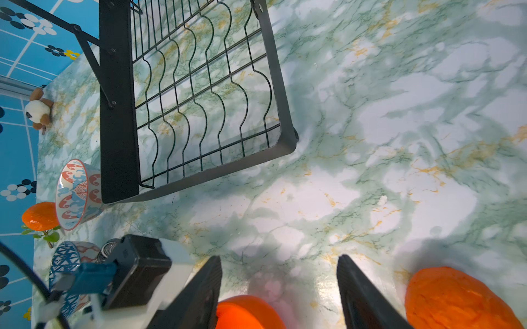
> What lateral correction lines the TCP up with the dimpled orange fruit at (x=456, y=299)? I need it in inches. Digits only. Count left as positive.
-4.8
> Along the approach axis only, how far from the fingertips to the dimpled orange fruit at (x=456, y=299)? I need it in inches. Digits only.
0.4
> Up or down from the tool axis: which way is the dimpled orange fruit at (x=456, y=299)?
down
